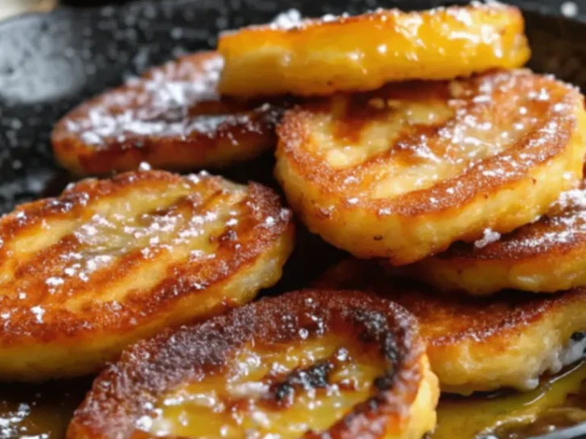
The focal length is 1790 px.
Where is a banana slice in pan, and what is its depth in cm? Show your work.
Position in the image: (268, 391)
Edge pixels: (73, 418), (428, 368)
Apparent size = √((428 − 73)² + (418 − 368)²) = 359 px
Physical size ≈ 6.4 cm
Depth = focal length × physical size ÷ apparent size = 1790 × 6.4 ÷ 359 = 31.9 cm
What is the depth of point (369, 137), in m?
0.363
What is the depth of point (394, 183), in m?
0.350
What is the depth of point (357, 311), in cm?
33.2
